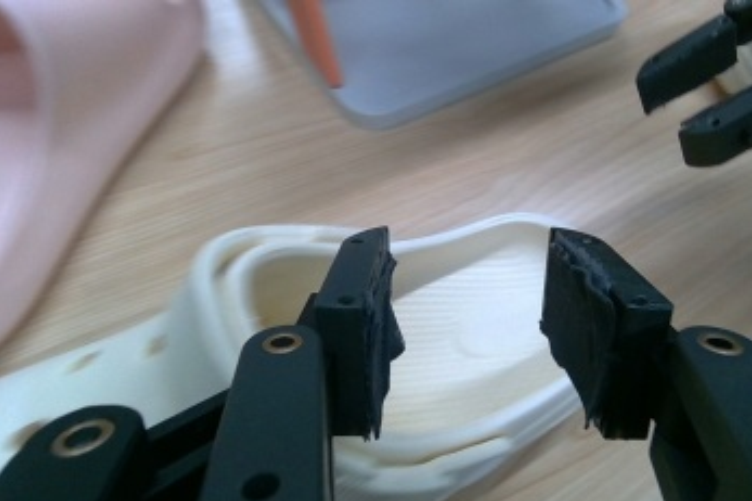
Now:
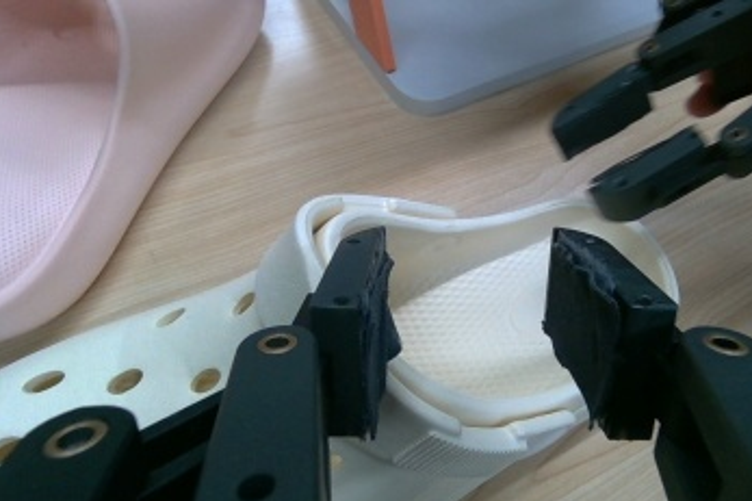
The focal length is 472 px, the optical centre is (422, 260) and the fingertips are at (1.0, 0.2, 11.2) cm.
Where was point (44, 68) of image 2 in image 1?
out of view
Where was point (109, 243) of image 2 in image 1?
[40, 276]
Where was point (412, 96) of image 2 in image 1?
[360, 111]
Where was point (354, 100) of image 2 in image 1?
[301, 117]
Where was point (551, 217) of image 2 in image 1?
[500, 232]
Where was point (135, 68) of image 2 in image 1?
[58, 88]
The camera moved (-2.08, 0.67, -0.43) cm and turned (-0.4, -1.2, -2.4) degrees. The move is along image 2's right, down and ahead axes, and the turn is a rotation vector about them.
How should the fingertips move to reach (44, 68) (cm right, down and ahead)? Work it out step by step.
In image 1: out of view, so can't triangulate
Depth ≈ 23.5 cm
Right of the camera ≈ -19.1 cm
Down from the camera ≈ -9.7 cm
Offset = (right, down, depth) - fingertips = (-19.1, -9.7, 23.5) - (1.0, 0.2, 11.2) = (-20.1, -9.9, 12.3) cm
Between the fingers? no
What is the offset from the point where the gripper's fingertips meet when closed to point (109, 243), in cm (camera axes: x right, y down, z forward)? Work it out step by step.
In image 1: (40, 276)
Lens distortion: small
Corrected for the turn = (40, 276) rotated by (0.4, 1.2, 2.4) degrees = (56, 257)
Shift in x = 56 - 109 = -53 px
Pixels from centre = 56 - 422 = -366 px
Depth = (focal length · move right - pixels from centre · move ahead) / shift = (472 · (-2.08) - (-366) · (-0.43)) / (-53) = (-981.76 - 157.38) / (-53) = -1139.14 / (-53) = 21.5 cm
Right of the camera = (x - centre x) · depth / focal length = (109 - 422) · 21.5 / 472 = -14.3 cm
Down from the camera = (y - centre y) · depth / focal length = (243 - 260) · 21.5 / 472 = -0.8 cm
Offset = (right, down, depth) - fingertips = (-14.3, -0.8, 21.5) - (1.0, 0.2, 11.2) = (-15.3, -1.0, 10.3) cm
Between the fingers? no
